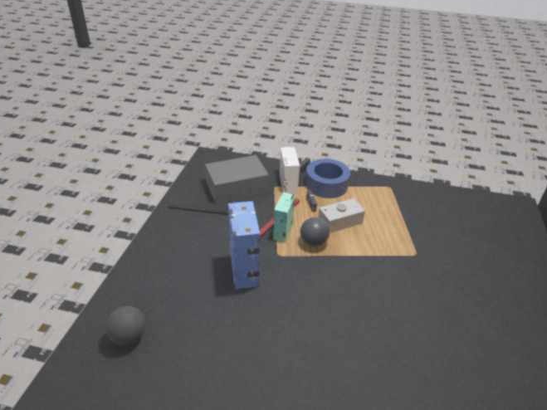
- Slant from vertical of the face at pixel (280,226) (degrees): 0
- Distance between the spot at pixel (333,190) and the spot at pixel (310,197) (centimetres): 7
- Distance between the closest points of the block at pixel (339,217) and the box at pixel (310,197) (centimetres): 3
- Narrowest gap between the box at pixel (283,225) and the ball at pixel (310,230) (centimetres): 3
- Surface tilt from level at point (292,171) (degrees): 90
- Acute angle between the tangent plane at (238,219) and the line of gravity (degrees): 90
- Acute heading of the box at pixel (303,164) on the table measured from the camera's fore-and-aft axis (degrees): 34
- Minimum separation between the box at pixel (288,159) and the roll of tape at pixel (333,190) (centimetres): 3
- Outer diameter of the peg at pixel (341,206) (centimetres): 2
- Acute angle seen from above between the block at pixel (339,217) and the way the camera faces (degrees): 65
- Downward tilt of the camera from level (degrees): 39
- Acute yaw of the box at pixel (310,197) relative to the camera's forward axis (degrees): 13
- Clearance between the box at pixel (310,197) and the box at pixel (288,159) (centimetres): 3
